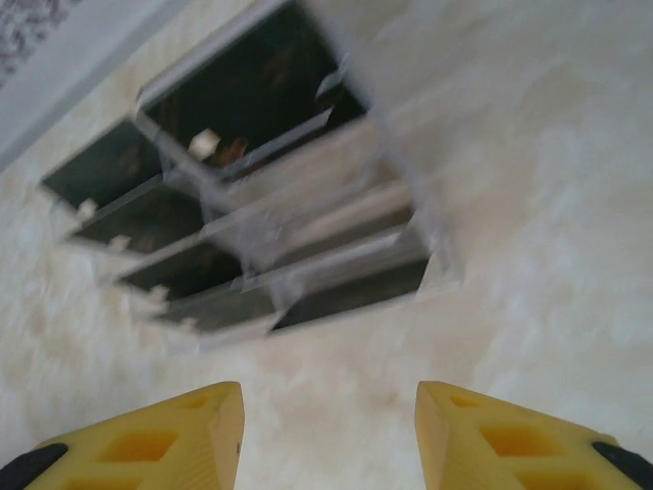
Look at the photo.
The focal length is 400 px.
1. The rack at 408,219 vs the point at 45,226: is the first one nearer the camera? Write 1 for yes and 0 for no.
1
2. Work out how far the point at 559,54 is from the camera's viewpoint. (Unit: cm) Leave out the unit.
19.9
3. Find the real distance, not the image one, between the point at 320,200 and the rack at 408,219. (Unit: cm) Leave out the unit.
6.0
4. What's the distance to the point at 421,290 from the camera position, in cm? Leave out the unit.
22.3
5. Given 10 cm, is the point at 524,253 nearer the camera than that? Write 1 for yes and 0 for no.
0
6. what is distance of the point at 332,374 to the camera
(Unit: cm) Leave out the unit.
24.7
